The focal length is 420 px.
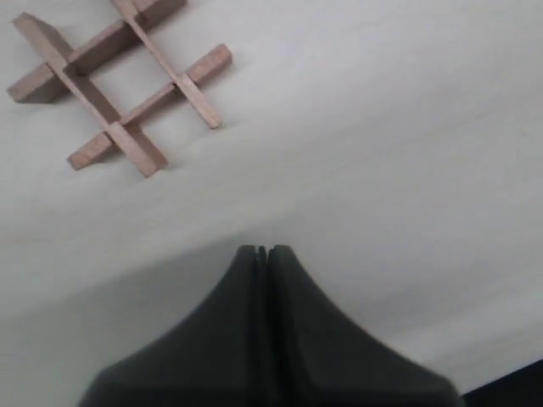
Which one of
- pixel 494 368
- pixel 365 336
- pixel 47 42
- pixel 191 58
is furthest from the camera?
pixel 494 368

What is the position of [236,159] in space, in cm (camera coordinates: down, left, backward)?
(-1.1, 1.5, -18.5)

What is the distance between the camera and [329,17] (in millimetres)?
179

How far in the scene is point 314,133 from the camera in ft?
0.607

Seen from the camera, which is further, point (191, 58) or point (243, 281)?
point (191, 58)

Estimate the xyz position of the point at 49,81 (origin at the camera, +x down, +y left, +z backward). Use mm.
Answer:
(-38, 81, -155)

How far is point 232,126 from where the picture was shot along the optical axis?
18.3 cm

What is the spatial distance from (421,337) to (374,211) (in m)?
0.066

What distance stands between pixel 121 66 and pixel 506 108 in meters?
0.168

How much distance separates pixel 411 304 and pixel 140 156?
14.0cm

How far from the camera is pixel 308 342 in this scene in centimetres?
6.8

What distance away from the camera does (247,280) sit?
0.305 feet

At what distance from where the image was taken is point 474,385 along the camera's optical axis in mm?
206

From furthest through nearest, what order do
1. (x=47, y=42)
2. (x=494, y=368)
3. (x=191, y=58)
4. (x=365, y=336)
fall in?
(x=494, y=368)
(x=191, y=58)
(x=47, y=42)
(x=365, y=336)

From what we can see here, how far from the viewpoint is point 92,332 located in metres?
0.194

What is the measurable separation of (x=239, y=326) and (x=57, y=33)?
0.503ft

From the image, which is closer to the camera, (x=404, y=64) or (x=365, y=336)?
(x=365, y=336)

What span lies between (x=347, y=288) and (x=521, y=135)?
104 millimetres

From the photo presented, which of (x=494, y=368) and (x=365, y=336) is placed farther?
(x=494, y=368)

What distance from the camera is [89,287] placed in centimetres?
19.1

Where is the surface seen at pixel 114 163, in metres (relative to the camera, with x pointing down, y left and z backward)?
(-0.009, 0.068, -0.183)

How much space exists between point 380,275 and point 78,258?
0.452ft

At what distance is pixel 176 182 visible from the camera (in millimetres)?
185
